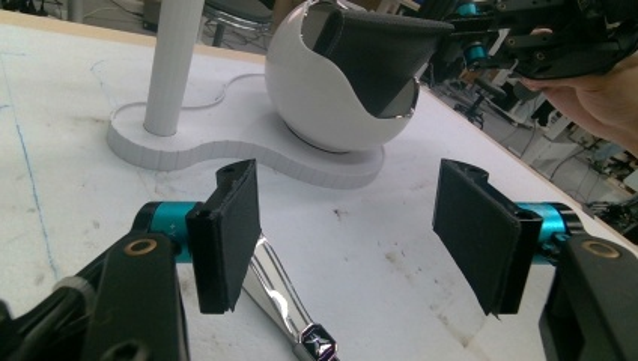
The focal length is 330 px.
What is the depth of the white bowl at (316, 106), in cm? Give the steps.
True span: about 12.1 cm
Edge pixels: (271, 43), (394, 136)
Span in the image = sqrt((394 - 271)^2 + (136 - 43)^2) = 154 px
Depth = focal length * true span / span in the image = 330 * 12.1 / 154 = 25.9 cm
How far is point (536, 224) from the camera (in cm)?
7.1
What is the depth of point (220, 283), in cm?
7.7
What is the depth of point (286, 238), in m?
0.210
